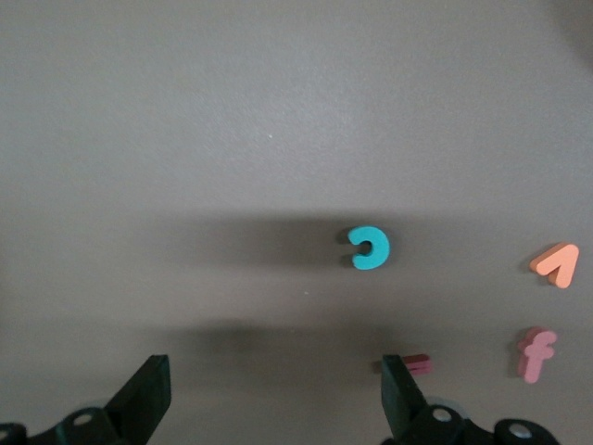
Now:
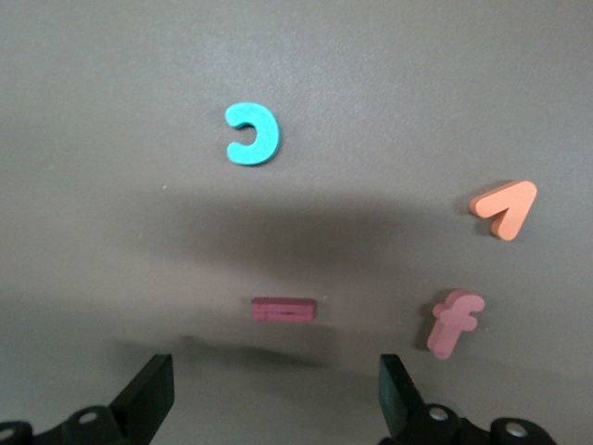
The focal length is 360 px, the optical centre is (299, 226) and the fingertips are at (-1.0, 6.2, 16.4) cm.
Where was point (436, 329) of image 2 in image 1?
[523, 360]
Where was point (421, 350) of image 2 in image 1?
[513, 378]
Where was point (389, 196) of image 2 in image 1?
[471, 270]
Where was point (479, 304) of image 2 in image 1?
[552, 337]
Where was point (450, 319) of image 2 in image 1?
[533, 352]
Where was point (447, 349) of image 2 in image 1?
[535, 375]
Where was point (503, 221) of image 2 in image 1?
[558, 274]
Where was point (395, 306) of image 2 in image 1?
[487, 348]
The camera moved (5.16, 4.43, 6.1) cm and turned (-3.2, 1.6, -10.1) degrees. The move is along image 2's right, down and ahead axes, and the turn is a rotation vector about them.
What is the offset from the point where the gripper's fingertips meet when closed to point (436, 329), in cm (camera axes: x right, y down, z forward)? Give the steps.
In image 1: (523, 360)
Lens distortion: small
Without the rotation = (523, 360) rotated by (3.2, -1.6, 10.1) degrees = (481, 370)
Disparity in x = 481 - 436 = 45 px
Pixels from centre = 481 - 299 = 182 px
Depth = (focal length * move right - pixels from centre * move ahead) / disparity = (360 * 5.16 - 182 * 6.1) / 45 = (1857.6 - 1110.2) / 45 = 747.4 / 45 = 16.6 cm
Right of the camera = (x - centre x) * depth / focal length = (436 - 299) * 16.6 / 360 = 6.3 cm
Down from the camera = (y - centre y) * depth / focal length = (329 - 226) * 16.6 / 360 = 4.7 cm
From the fingertips = (right, down, depth) - fingertips = (6.3, 4.7, 16.6) - (-1.0, 6.2, 16.4) = (7.3, -1.5, 0.2) cm
Would the fingertips close on that exact spot? no
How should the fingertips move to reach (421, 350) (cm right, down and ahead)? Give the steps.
In image 1: (513, 378)
Lens distortion: small
Without the rotation = (513, 378) rotated by (3.2, -1.6, 10.1) degrees = (468, 386)
Disparity in x = 468 - 421 = 47 px
Pixels from centre = 468 - 299 = 169 px
Depth = (focal length * move right - pixels from centre * move ahead) / disparity = (360 * 5.16 - 169 * 6.1) / 47 = (1857.6 - 1030.9) / 47 = 826.7 / 47 = 17.6 cm
Right of the camera = (x - centre x) * depth / focal length = (421 - 299) * 17.6 / 360 = 6.0 cm
Down from the camera = (y - centre y) * depth / focal length = (350 - 226) * 17.6 / 360 = 6.1 cm
From the fingertips = (right, down, depth) - fingertips = (6.0, 6.1, 17.6) - (-1.0, 6.2, 16.4) = (7.0, -0.1, 1.2) cm
Would the fingertips close on that exact spot? no
